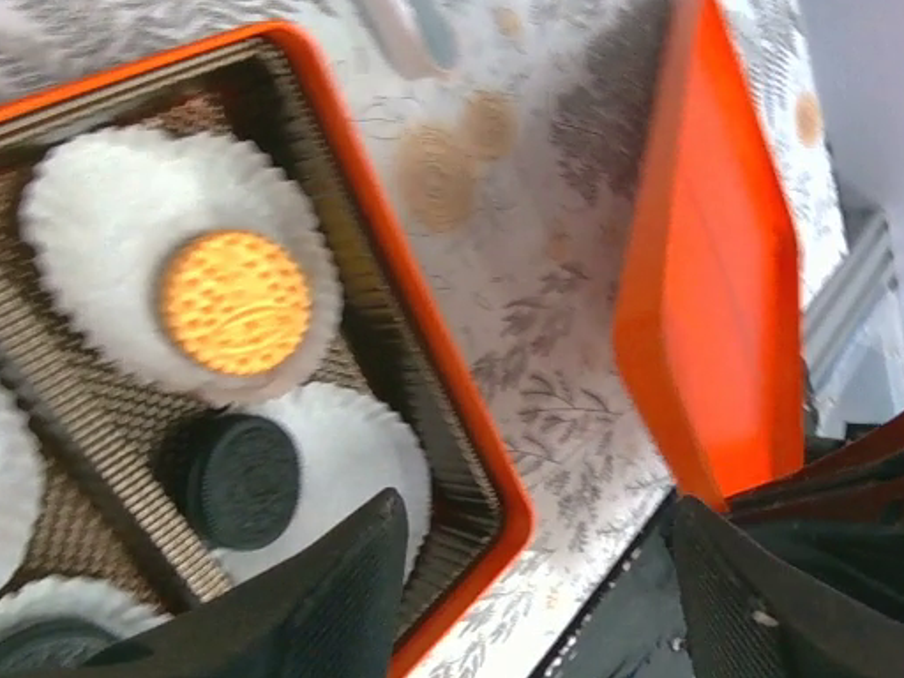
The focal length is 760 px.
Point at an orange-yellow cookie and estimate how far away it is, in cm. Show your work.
Location: (233, 297)
Edge pixels: (159, 303), (309, 303)
Apparent span = 309 - 159 = 150 px
Physical span ~ 4.8 cm
Depth = focal length * physical span / apparent span = 760 * 4.8 / 150 = 24.3 cm
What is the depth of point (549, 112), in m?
0.37
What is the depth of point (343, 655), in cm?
10.0
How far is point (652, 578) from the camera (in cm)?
46.4
